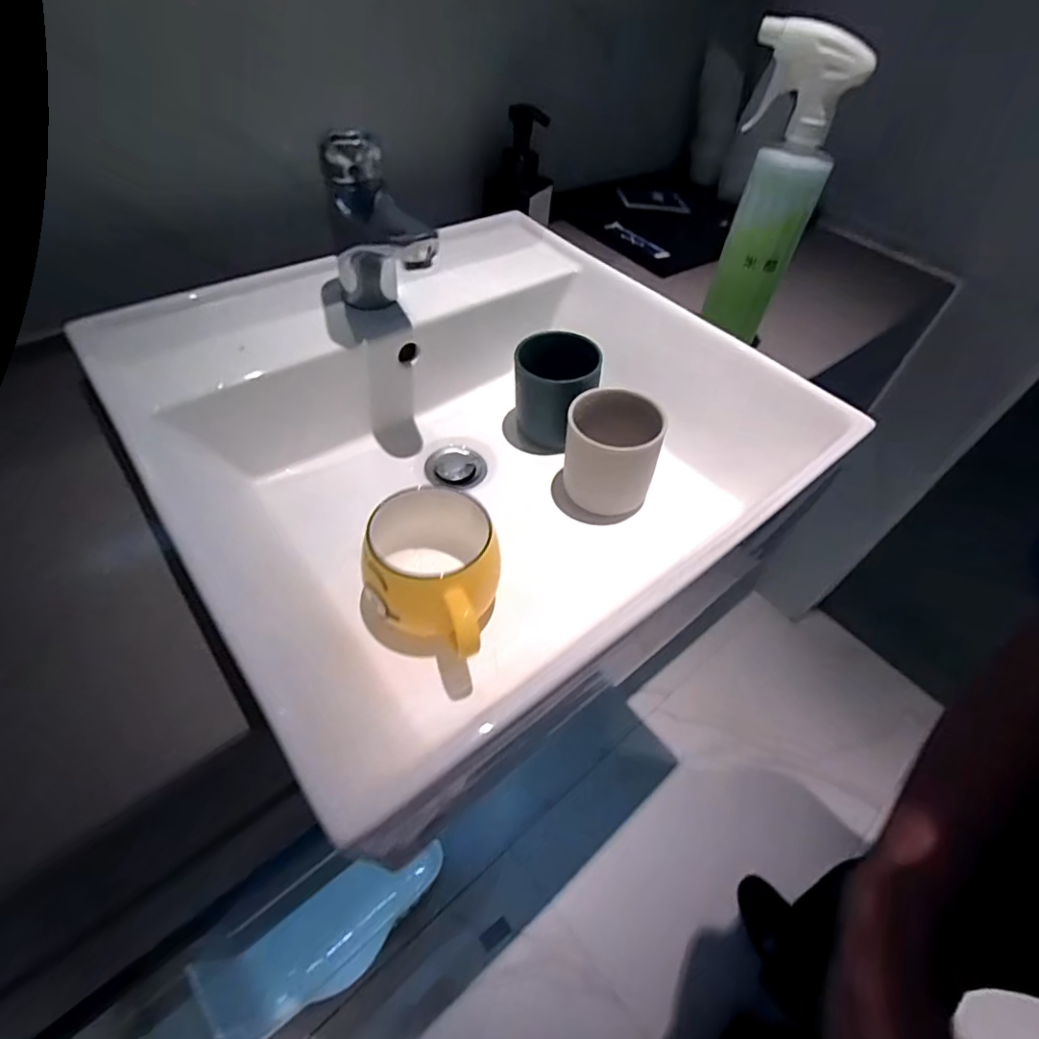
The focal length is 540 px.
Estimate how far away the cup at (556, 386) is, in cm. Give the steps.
Endpoints: (557, 330), (557, 453)
True size ≈ 12.0 cm
Size in the image = 453 - 330 = 123 px
Depth = focal length × true size / size in the image = 540 × 12.0 / 123 = 52.7 cm
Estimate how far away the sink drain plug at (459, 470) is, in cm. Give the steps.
Endpoints: (424, 468), (487, 468)
True size ≈ 6.3 cm
Size in the image = 487 - 424 = 63 px
Depth = focal length × true size / size in the image = 540 × 6.3 / 63 = 54.0 cm
